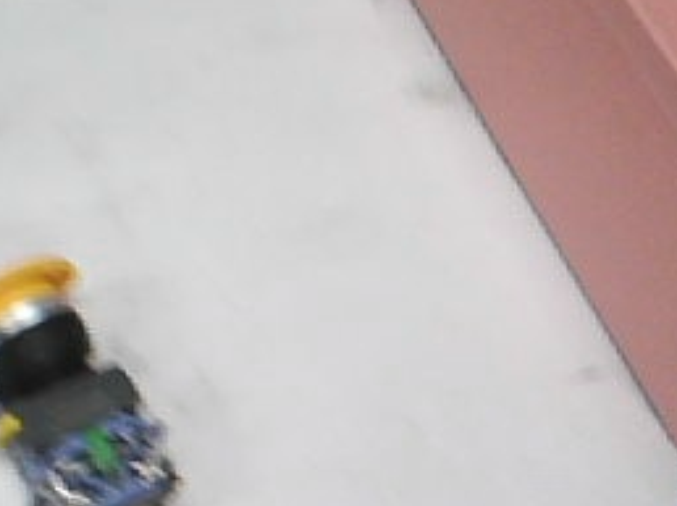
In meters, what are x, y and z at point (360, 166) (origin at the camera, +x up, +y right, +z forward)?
(0.030, 0.008, 0.439)

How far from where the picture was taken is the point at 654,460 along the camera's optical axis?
1.340ft

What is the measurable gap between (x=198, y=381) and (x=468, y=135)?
140 millimetres

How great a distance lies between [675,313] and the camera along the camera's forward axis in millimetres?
390

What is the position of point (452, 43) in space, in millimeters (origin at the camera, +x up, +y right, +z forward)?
(75, 41, 463)

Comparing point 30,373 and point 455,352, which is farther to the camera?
point 455,352

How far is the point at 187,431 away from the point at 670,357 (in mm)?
146

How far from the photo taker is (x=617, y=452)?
407 mm

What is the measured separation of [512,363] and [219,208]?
10.5cm

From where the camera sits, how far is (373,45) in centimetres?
47.0

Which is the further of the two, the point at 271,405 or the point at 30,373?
the point at 271,405

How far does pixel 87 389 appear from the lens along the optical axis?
343 millimetres

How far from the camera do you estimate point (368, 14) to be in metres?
0.477

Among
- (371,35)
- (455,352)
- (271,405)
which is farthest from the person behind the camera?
(371,35)

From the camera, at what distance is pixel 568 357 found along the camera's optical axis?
420 millimetres

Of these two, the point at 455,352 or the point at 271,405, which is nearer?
the point at 271,405

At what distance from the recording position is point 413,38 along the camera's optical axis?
1.563ft

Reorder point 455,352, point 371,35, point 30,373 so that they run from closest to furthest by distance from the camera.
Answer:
point 30,373, point 455,352, point 371,35

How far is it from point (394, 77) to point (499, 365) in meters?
0.115

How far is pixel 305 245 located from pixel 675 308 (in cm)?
11.4

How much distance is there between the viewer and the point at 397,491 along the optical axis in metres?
0.381

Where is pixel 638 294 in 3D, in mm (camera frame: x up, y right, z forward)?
(-12, 91, 403)

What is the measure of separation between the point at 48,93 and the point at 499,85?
6.03 inches
